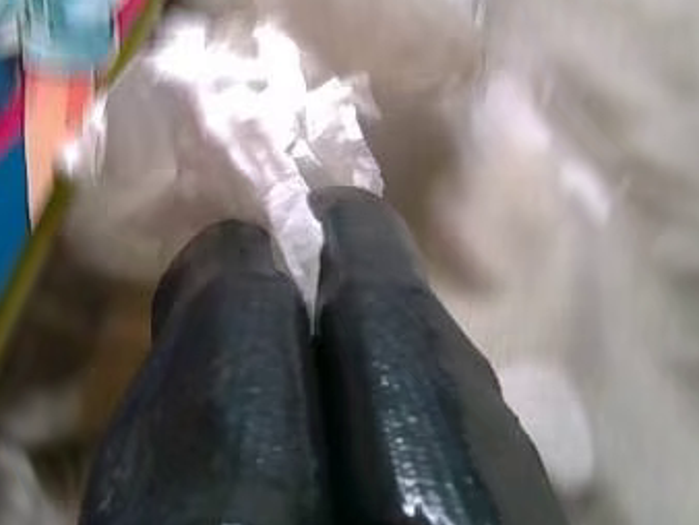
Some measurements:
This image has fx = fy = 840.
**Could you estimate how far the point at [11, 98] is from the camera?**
About 0.14 metres.

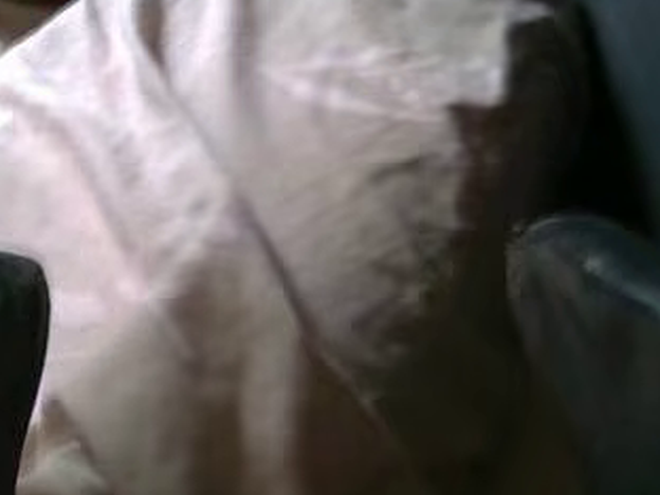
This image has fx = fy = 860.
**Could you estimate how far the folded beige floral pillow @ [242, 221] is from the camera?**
About 0.33 metres.

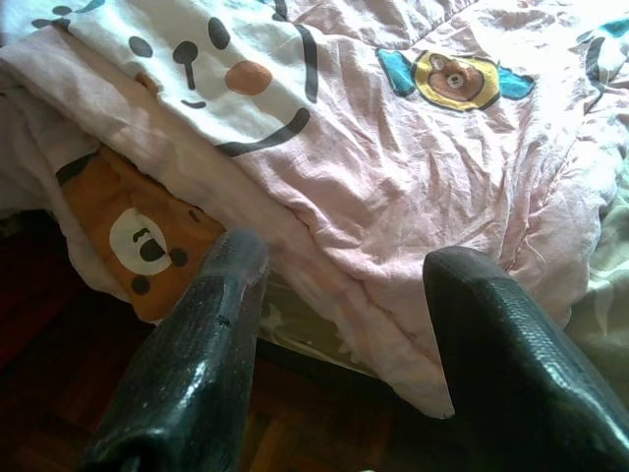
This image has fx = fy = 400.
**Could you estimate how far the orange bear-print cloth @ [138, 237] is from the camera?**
About 0.31 metres.

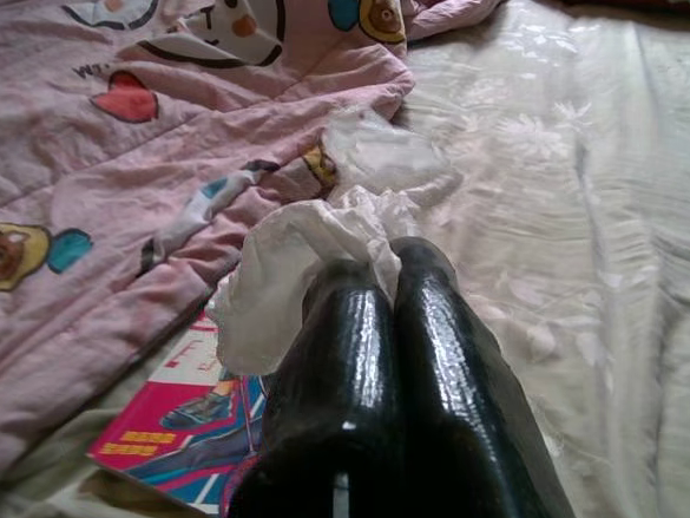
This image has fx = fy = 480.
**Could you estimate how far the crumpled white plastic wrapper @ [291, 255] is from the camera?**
About 0.10 metres.

